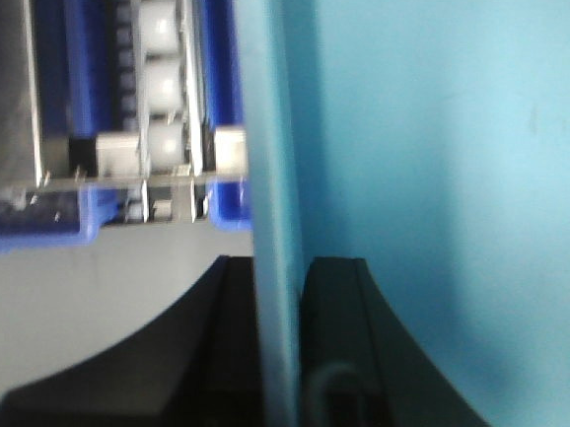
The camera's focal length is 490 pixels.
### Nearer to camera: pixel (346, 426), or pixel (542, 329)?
Pixel (346, 426).

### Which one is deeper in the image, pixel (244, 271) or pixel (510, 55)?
Pixel (510, 55).

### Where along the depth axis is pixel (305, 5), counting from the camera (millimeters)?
About 156mm.

